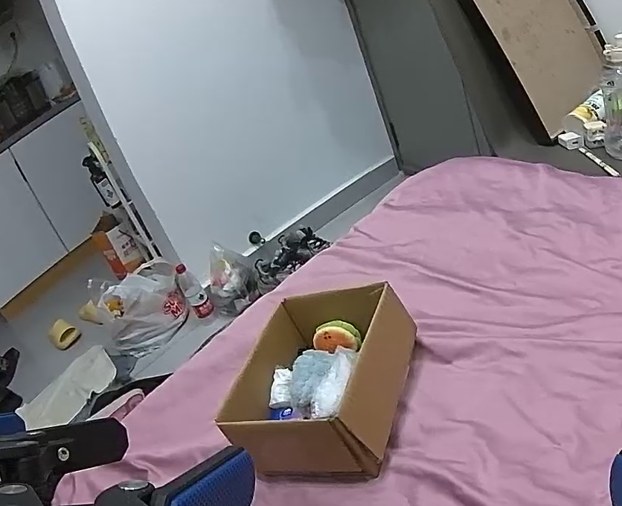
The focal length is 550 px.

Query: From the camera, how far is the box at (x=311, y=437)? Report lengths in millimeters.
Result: 502 mm
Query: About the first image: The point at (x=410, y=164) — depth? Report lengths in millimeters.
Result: 2106 mm
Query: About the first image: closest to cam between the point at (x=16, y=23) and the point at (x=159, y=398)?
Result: The point at (x=159, y=398)
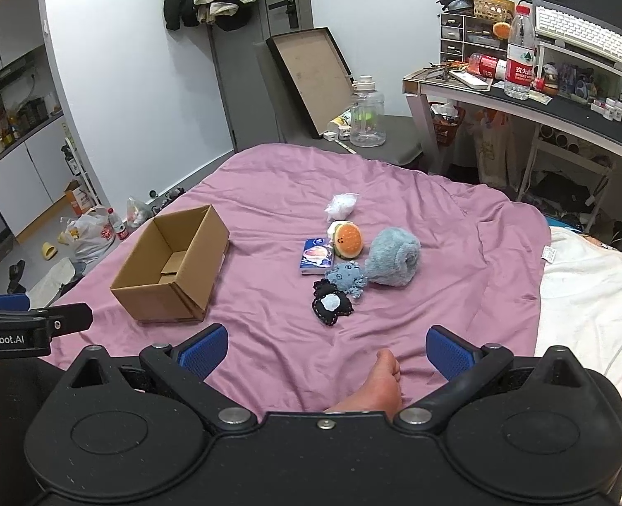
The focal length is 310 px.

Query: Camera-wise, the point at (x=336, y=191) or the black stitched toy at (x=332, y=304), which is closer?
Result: The black stitched toy at (x=332, y=304)
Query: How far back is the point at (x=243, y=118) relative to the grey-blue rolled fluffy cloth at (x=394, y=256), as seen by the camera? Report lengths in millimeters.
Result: 1328 mm
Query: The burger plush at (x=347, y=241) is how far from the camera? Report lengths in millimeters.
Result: 516 mm
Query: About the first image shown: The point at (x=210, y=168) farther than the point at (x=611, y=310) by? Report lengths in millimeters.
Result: 1204 mm
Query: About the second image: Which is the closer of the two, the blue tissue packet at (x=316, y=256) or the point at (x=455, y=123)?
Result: The blue tissue packet at (x=316, y=256)
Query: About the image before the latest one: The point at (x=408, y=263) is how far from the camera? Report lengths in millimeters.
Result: 802 mm
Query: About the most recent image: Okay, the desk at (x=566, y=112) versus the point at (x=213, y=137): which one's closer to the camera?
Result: The desk at (x=566, y=112)
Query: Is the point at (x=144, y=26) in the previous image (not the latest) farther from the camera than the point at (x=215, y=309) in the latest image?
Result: Yes
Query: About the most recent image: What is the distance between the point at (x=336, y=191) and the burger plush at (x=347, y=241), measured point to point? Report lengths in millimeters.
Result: 224 mm
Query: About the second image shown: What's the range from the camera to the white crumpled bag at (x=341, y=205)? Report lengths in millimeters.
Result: 602 mm
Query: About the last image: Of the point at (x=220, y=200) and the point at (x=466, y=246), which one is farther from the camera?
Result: The point at (x=220, y=200)
